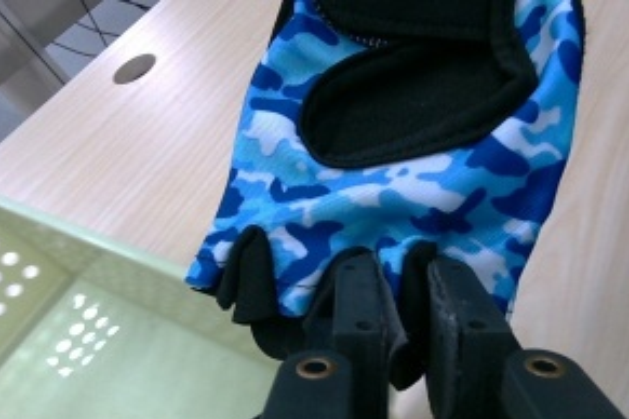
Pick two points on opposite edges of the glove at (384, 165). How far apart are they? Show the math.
Actual size ≈ 7.1 cm
Opposite edges: (241, 119), (543, 218)
Size in pixels = √((543 − 241)² + (218 − 119)²) = 318 px
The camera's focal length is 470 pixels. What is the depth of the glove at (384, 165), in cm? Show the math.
Distance from the camera = focal length × actual size ÷ size in pixels = 470 × 7.1 ÷ 318 = 10.5 cm
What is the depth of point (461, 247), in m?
0.097
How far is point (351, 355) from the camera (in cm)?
7.0
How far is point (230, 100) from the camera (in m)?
0.401
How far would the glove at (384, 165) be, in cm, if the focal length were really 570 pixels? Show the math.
Distance from the camera = focal length × actual size ÷ size in pixels = 570 × 7.1 ÷ 318 = 12.7 cm
